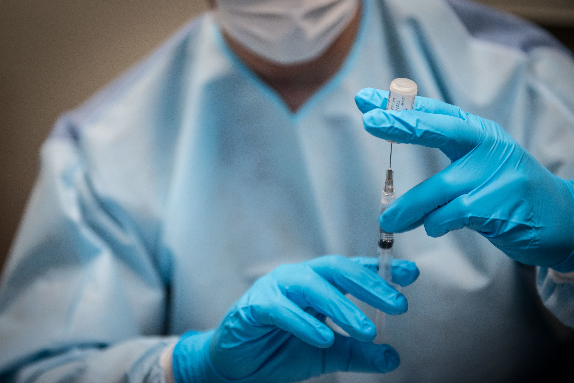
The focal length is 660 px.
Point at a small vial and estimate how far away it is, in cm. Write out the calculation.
Position in the image: (402, 96)
Edges: (388, 141), (407, 78)
Size in the image = √((407 − 388)² + (141 − 78)²) = 66 px
Physical size ≈ 4.0 cm
Distance from the camera = focal length × physical size / size in the image = 660 × 4.0 / 66 = 40.0 cm
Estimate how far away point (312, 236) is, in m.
0.58
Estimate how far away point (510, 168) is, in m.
0.42
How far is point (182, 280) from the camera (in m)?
0.59
